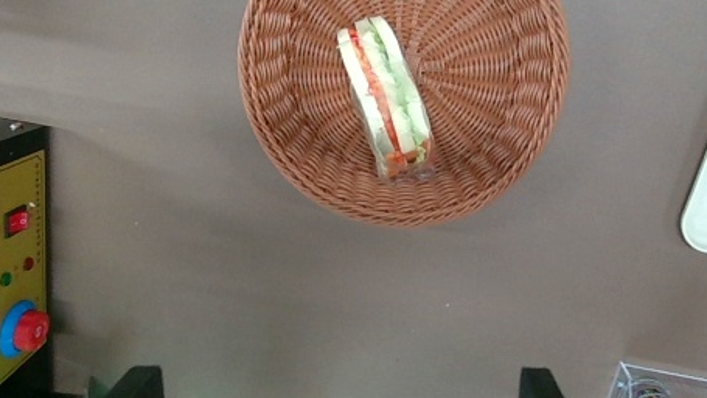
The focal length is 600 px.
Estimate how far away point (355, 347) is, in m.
0.684
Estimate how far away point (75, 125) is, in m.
0.626
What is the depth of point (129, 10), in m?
0.590
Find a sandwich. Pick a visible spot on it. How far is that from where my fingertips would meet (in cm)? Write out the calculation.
Where the fingertips would meet: pixel (346, 376), depth ≈ 16.3 cm
Sandwich: pixel (384, 90), depth ≈ 50.4 cm
Ahead = object depth − fingertip depth = 50.4 − 16.3 = 34.1 cm
Right of the fingertips ≈ 0.7 cm
Down from the fingertips ≈ -13.0 cm
Total distance = √(ahead² + right² + down²) = √(34.1² + 0.7² + (-13.0)²) = 36.5 cm
